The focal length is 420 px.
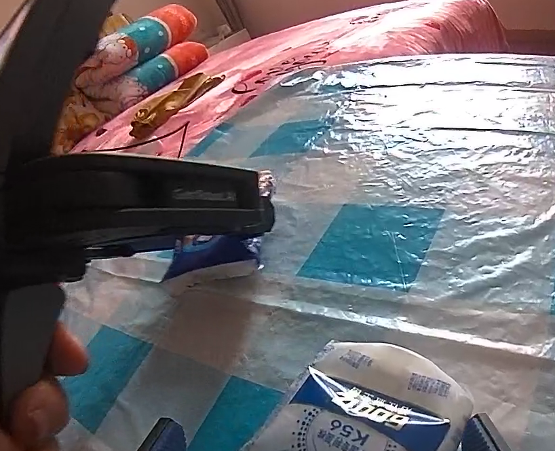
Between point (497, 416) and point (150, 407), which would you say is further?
point (150, 407)

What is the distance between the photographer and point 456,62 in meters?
0.347

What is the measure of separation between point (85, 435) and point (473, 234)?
20.7 cm

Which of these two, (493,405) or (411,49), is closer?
(493,405)

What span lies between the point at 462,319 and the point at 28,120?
0.155m

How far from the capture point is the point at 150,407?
0.168 metres

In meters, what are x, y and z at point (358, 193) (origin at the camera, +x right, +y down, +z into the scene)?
(0.044, -0.018, 0.229)

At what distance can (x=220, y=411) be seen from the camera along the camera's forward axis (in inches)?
5.97

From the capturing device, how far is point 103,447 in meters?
0.160

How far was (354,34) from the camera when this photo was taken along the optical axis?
1082mm

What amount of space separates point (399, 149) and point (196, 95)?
1.072 meters

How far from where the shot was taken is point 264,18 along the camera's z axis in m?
2.890

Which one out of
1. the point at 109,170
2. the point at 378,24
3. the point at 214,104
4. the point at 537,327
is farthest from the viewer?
the point at 378,24

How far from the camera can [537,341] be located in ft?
0.391

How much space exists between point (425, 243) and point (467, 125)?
0.115 m

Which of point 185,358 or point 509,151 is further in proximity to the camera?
point 509,151

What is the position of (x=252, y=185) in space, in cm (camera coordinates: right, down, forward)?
(-0.8, -1.4, 14.3)

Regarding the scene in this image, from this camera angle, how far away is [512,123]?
0.233 m

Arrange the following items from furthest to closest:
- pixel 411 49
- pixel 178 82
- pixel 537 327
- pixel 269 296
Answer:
pixel 178 82, pixel 411 49, pixel 269 296, pixel 537 327

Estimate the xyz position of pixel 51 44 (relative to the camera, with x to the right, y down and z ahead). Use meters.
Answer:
(-0.066, -0.056, 0.101)

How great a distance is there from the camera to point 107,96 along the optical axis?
1952 mm

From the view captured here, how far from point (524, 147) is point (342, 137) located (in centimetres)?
12.6

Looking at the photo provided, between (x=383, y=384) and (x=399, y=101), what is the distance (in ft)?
0.837
